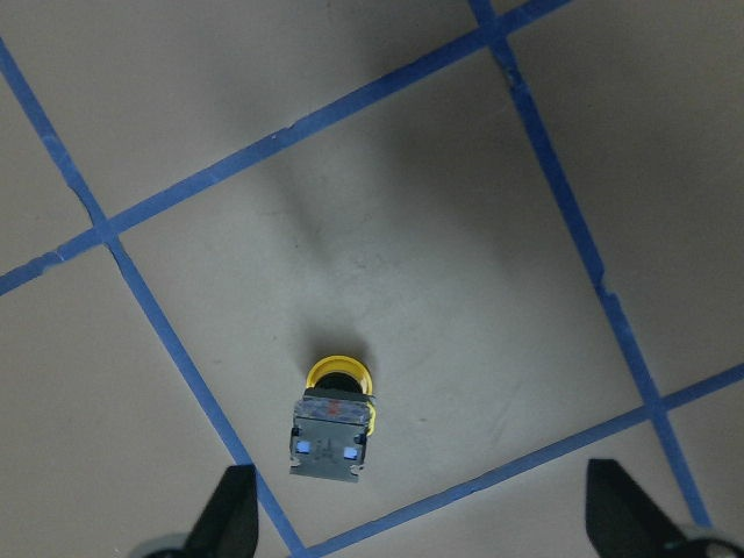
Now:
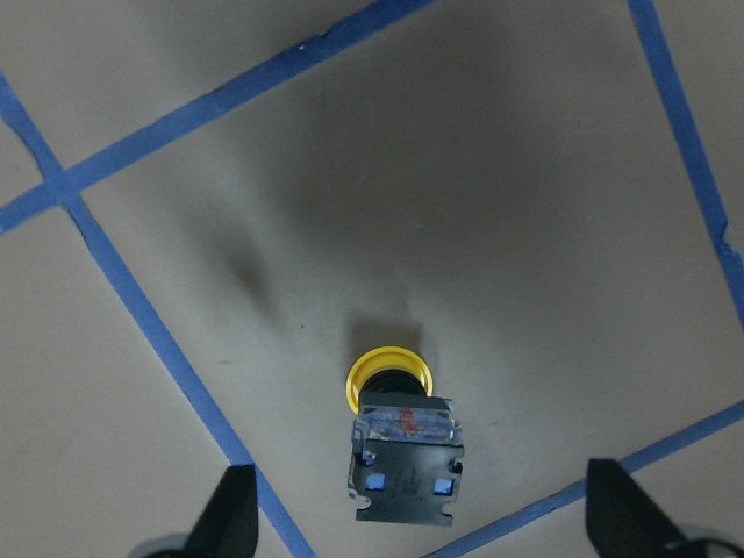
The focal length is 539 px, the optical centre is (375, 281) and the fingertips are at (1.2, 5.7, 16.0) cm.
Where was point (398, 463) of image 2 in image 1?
[319, 435]
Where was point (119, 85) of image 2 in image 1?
[147, 161]
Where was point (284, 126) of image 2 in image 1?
[260, 192]
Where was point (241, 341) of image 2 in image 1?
[230, 346]
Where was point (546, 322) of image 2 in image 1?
[461, 343]
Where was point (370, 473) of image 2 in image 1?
[299, 441]
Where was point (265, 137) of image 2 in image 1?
[247, 200]
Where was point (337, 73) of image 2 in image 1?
[299, 155]
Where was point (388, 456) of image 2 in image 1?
[313, 429]
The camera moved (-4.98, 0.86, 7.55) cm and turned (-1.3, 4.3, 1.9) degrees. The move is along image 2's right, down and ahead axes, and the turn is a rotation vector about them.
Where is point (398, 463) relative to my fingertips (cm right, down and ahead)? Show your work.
Same point in image 1: (319, 435)
Lens distortion: small
With the camera's turn undone = (319, 435) rotated by (1.3, -4.3, -1.9) degrees = (283, 426)
Disparity in x = 283 - 398 = -115 px
Pixels from centre = 283 - 375 = -92 px
Depth = (focal length * move right - pixels from centre * move ahead) / disparity = (539 * (-4.98) - (-92) * 7.55) / (-115) = (-2684.22 - (-694.6)) / (-115) = -1989.62 / (-115) = 17.3 cm
Right of the camera = (x - centre x) * depth / focal length = (398 - 375) * 17.3 / 539 = 0.7 cm
Down from the camera = (y - centre y) * depth / focal length = (463 - 281) * 17.3 / 539 = 5.8 cm
From the fingertips = (right, down, depth) - fingertips = (0.7, 5.8, 17.3) - (1.2, 5.7, 16.0) = (-0.5, 0.1, 1.3) cm
Between the fingers? maybe
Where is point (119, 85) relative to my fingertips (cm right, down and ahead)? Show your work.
Same point in image 1: (147, 161)
Lens distortion: small
With the camera's turn undone = (147, 161) rotated by (1.3, -4.3, -1.9) degrees = (92, 152)
Disparity in y = 152 - 85 = 67 px
Pixels from centre = 152 - 281 = -129 px
Depth = (focal length * move down - pixels from centre * move ahead) / disparity = (539 * 0.86 - (-129) * 7.55) / 67 = (463.54 - (-973.95)) / 67 = 1437.49 / 67 = 21.5 cm
Right of the camera = (x - centre x) * depth / focal length = (119 - 375) * 21.5 / 539 = -10.2 cm
Down from the camera = (y - centre y) * depth / focal length = (85 - 281) * 21.5 / 539 = -7.8 cm
From the fingertips = (right, down, depth) - fingertips = (-10.2, -7.8, 21.5) - (1.2, 5.7, 16.0) = (-11.4, -13.5, 5.5) cm
Between the fingers? no
